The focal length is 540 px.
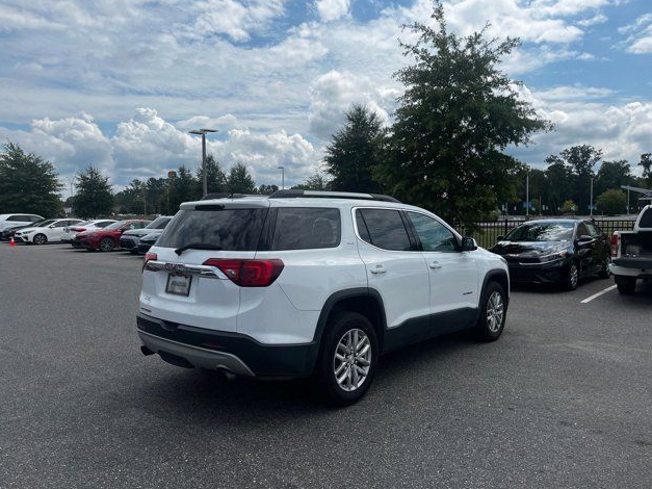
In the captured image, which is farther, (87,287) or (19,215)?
(19,215)

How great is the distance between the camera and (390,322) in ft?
16.0

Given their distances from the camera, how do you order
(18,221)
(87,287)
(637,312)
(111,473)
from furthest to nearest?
(18,221), (87,287), (637,312), (111,473)

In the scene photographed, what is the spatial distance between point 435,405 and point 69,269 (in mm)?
13938

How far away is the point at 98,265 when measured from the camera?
1707 cm

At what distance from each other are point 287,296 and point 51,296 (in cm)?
826

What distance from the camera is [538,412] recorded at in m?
4.29

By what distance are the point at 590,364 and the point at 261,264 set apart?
3.82 m

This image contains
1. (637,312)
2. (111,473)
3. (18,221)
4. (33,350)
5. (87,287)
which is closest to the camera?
(111,473)

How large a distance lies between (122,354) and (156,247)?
6.49 ft

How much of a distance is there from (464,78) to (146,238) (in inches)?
498

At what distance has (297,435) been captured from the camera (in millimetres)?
3923

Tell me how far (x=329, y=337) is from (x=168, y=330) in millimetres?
1297

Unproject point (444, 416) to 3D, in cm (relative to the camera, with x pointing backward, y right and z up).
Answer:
(-423, 93, -135)

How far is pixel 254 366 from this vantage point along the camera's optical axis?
3.94m

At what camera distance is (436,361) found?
19.0 ft

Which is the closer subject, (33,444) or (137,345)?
(33,444)

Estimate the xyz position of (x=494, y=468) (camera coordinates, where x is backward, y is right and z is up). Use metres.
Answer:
(-3.38, 1.06, -1.41)

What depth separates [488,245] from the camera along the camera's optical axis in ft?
67.4

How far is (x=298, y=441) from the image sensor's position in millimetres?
3817

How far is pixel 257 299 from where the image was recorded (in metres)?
3.93

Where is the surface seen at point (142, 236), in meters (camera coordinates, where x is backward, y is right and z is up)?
(-21.49, -7.31, 0.31)

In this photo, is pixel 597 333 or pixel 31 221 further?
pixel 31 221
